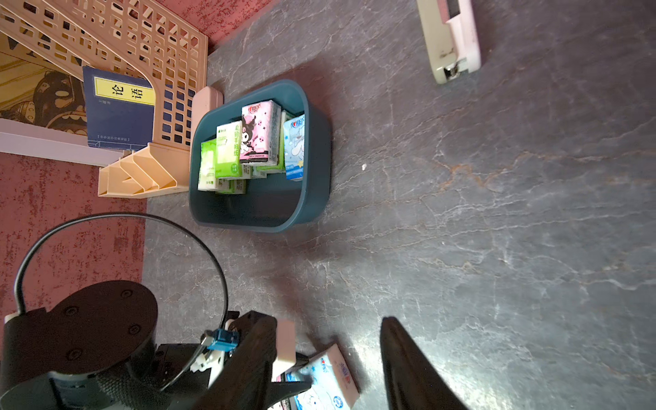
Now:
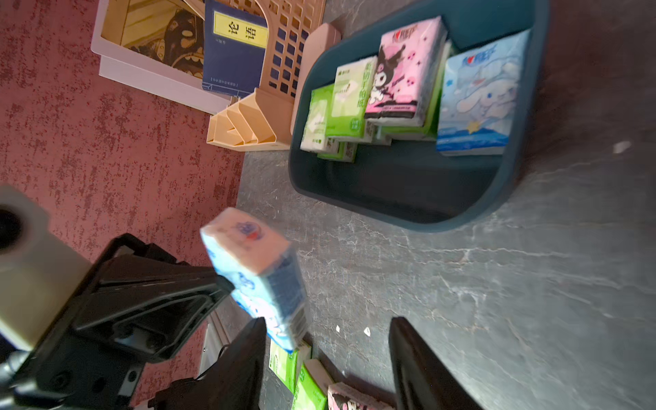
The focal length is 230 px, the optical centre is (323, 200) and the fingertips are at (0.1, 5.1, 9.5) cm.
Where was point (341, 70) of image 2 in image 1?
[220, 129]
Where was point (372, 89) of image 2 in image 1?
[241, 143]
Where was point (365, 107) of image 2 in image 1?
[239, 156]
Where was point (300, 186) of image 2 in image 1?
[204, 221]
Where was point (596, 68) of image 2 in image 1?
[350, 127]
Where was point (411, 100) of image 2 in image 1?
[264, 151]
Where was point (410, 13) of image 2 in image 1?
[255, 96]
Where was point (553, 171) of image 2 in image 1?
[344, 182]
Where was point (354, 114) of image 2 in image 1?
[233, 161]
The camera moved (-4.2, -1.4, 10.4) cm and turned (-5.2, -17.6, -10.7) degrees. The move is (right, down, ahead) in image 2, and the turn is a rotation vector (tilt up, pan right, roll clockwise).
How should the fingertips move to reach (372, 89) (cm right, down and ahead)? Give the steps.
Match in image 1: (241, 143)
Lens distortion: small
With the camera's turn undone = (241, 143) rotated by (5.2, 17.6, 10.7) degrees = (327, 116)
Parallax in x = 327 − 372 = -45 px
Pixels from centre = 327 − 323 = 4 px
Depth = (focal length × move right − pixels from centre × move ahead) ÷ parallax = (230 × (-4.2) − 4 × 10.4) ÷ (-45) = (-966 − 41.6) ÷ (-45) = -1007.6 ÷ (-45) = 22.4 cm
Right of the camera ≈ 4.8 cm
Down from the camera ≈ -10.1 cm
Offset = (right, down, depth) − fingertips = (4.8, -10.1, 22.4) − (0.1, 5.1, 9.5) = (4.7, -15.2, 12.9) cm
Between the fingers? no
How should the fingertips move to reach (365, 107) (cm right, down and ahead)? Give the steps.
Match in image 1: (239, 156)
Lens distortion: small
With the camera's turn undone = (239, 156) rotated by (5.2, 17.6, 10.7) degrees = (323, 129)
Parallax in x = 323 − 365 = -42 px
Pixels from centre = 323 − 323 = 0 px
Depth = (focal length × move right − pixels from centre × move ahead) ÷ parallax = (230 × (-4.2) − 0 × 10.4) ÷ (-42) = (-966 − 0) ÷ (-42) = -966 ÷ (-42) = 23.0 cm
Right of the camera ≈ 4.1 cm
Down from the camera ≈ -8.6 cm
Offset = (right, down, depth) − fingertips = (4.1, -8.6, 23.0) − (0.1, 5.1, 9.5) = (4.0, -13.7, 13.5) cm
Between the fingers? no
